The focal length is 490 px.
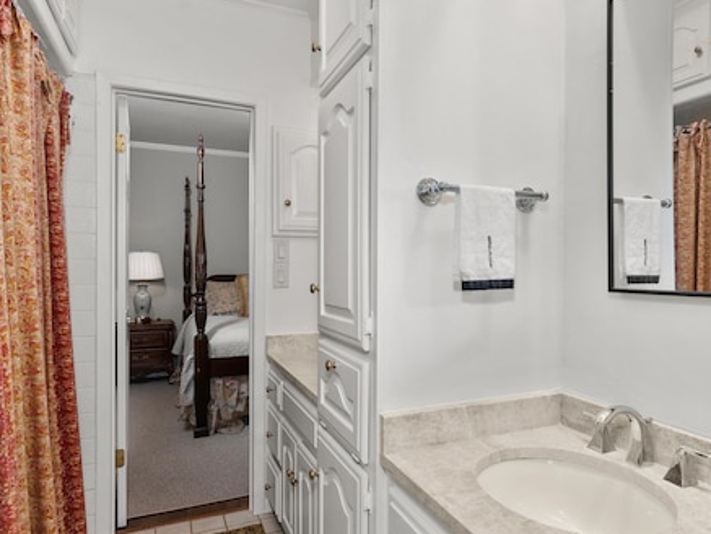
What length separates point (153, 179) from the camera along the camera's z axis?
5927mm

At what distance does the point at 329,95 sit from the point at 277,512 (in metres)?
1.94

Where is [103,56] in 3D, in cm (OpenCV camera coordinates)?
(-114, -96, 243)

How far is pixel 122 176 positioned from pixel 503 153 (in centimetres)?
193

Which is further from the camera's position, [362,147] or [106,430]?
[106,430]

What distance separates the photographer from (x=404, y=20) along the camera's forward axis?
1233 millimetres

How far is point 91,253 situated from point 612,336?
2188 mm

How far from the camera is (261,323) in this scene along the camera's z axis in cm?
263

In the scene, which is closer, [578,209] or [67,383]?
[578,209]

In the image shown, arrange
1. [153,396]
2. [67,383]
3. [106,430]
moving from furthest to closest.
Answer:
[153,396]
[106,430]
[67,383]

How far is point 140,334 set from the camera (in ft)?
17.9

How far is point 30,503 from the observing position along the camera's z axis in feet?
5.22

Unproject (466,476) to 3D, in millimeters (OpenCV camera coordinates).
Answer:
(241, 452, 1035)

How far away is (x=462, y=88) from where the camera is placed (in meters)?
1.28

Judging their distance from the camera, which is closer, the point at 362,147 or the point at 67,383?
the point at 362,147

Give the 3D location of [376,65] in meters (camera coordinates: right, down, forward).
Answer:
(0.06, -0.49, 1.22)

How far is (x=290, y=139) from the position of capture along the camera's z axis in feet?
8.85

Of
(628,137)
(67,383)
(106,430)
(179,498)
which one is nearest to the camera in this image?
(628,137)

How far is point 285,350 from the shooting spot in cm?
264

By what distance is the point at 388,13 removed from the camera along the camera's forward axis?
4.01 ft

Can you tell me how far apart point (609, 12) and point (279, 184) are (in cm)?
177

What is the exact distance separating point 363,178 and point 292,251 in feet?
4.87

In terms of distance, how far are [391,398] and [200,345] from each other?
8.98 ft
